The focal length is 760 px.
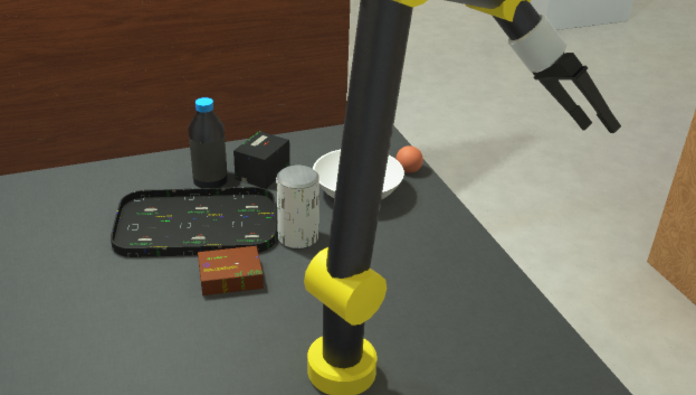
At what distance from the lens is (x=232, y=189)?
1.336 metres

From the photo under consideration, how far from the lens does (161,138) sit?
175.0 cm

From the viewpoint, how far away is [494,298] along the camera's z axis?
113.7cm

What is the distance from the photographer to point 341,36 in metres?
1.779

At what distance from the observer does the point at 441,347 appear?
3.430ft

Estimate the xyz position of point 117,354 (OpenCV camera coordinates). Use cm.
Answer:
(-31.1, 21.1, 100.8)

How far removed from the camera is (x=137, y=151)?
5.731 ft

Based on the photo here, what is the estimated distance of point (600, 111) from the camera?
1.154 meters

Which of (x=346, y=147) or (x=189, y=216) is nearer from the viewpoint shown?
(x=346, y=147)

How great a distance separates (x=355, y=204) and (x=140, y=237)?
526 mm

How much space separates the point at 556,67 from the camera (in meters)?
1.139

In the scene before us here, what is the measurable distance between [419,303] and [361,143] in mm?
392

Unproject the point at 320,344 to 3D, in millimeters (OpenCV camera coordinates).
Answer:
(-36, 191, 991)

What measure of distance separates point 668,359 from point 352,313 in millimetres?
1333

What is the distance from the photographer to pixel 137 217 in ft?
4.178

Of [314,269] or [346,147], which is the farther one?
[314,269]

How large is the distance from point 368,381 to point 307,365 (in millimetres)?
82

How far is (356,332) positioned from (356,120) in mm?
282

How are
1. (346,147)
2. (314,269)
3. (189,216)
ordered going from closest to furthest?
1. (346,147)
2. (314,269)
3. (189,216)

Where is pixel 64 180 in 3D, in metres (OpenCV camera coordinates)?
(-0.520, -0.031, 1.370)

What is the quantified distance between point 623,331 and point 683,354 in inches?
5.66

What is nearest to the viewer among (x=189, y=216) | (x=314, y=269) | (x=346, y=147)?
(x=346, y=147)

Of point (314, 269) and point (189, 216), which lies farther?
point (189, 216)
